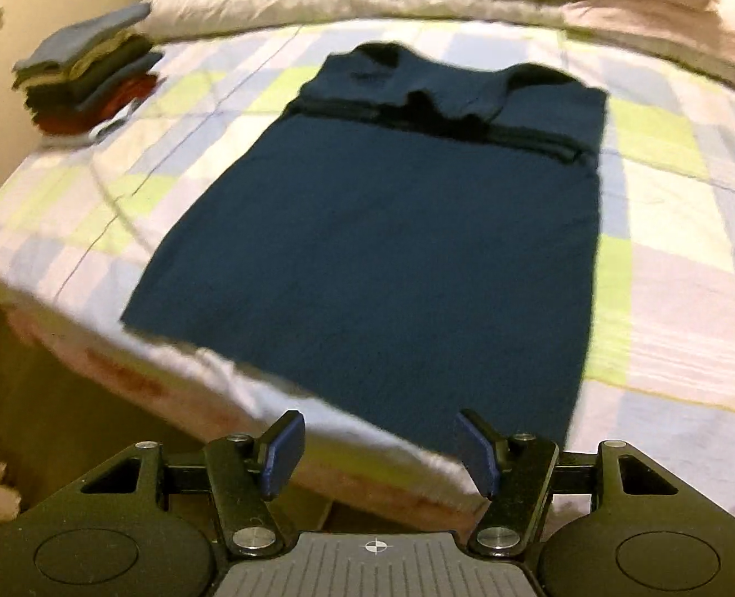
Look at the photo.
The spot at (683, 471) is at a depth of 23 centimeters.
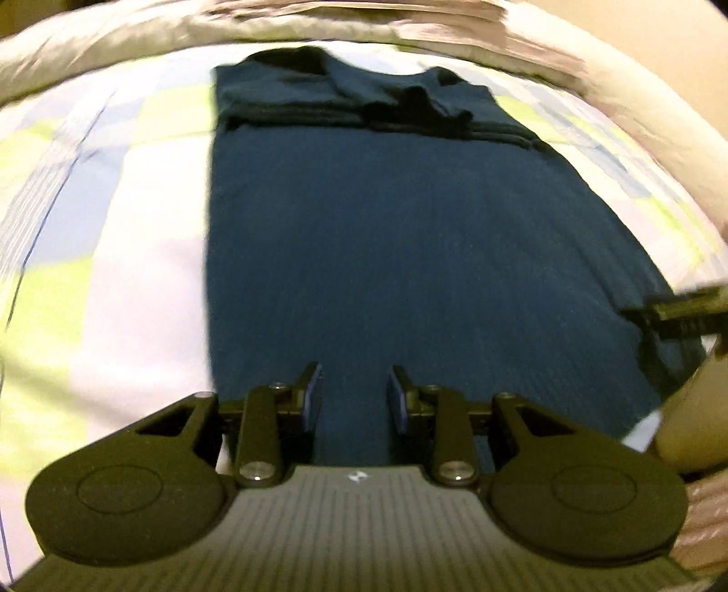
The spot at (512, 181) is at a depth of 32 centimeters.
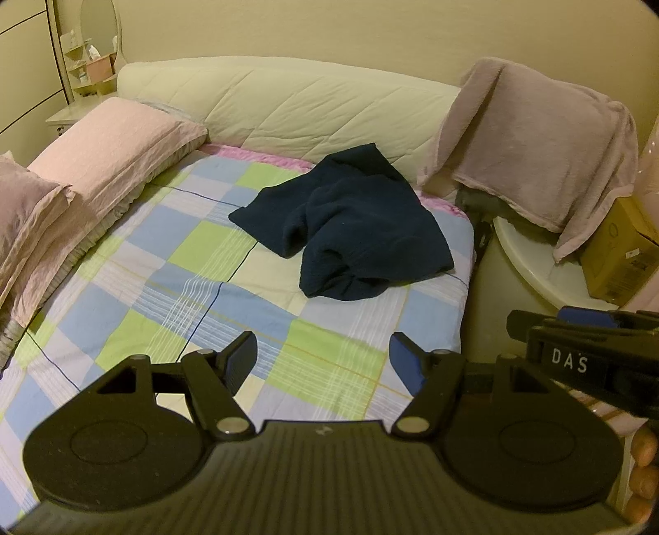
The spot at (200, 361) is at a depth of 9 centimeters.
